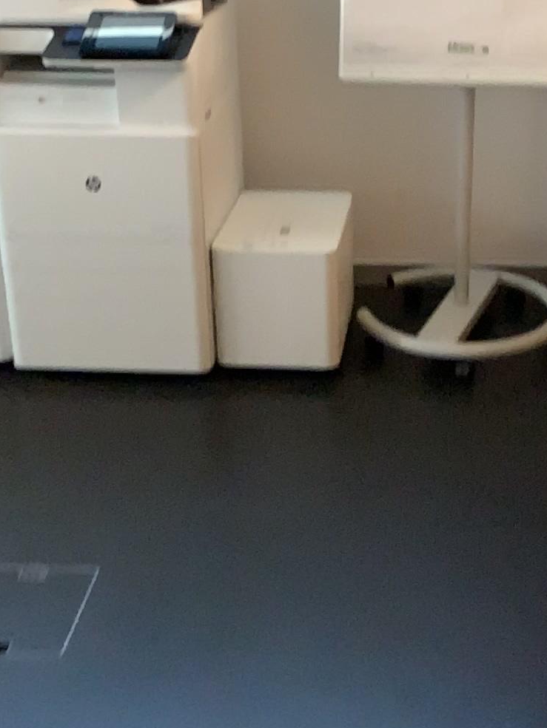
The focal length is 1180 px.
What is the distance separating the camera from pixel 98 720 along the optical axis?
2256 millimetres

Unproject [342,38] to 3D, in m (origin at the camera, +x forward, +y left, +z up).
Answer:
(3.18, -0.19, 0.90)

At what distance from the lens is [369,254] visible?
3968mm

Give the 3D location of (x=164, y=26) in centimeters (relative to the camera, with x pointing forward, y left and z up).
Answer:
(302, 29, 88)

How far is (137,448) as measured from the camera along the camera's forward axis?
3.15m

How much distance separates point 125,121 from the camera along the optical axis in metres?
3.05

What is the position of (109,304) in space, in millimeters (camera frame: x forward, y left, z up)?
(3307, 456, 168)

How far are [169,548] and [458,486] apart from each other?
72cm

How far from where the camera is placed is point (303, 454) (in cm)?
309

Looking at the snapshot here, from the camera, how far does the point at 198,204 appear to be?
10.7 feet

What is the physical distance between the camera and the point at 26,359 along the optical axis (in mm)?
3425

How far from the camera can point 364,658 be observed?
2.37 m

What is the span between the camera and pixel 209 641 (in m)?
2.44

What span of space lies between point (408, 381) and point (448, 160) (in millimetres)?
806

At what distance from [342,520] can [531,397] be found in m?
0.84
